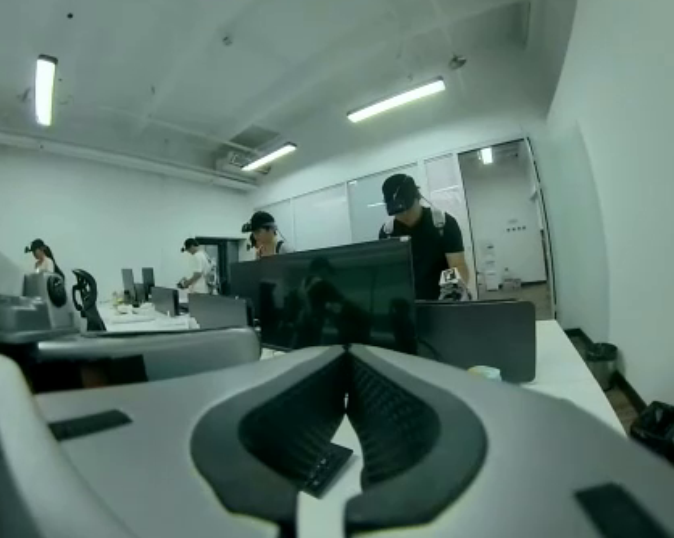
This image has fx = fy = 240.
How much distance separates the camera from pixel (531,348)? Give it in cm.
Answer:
54
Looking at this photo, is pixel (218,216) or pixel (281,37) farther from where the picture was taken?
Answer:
pixel (218,216)
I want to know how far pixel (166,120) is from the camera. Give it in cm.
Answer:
299
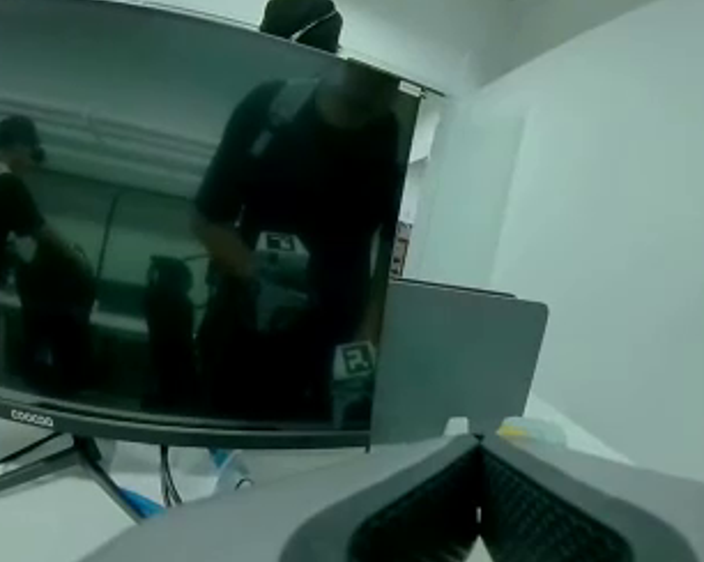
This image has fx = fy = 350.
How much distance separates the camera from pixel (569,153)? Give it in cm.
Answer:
150
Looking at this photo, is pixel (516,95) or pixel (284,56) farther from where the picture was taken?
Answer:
pixel (516,95)
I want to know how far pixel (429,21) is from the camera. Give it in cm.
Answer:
247
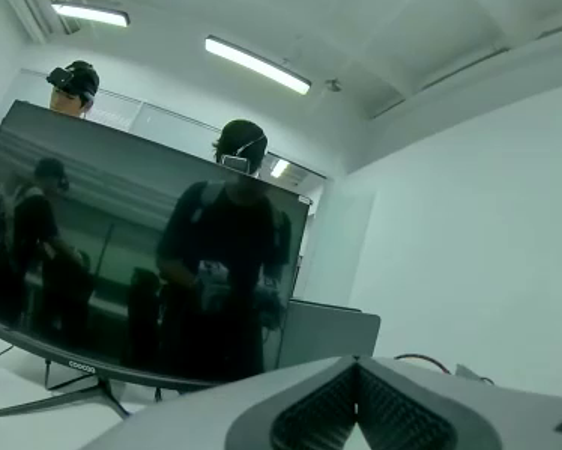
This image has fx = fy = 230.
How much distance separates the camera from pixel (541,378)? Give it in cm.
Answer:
43
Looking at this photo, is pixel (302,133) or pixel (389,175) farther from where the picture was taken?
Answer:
pixel (302,133)
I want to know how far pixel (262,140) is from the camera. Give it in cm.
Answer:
87
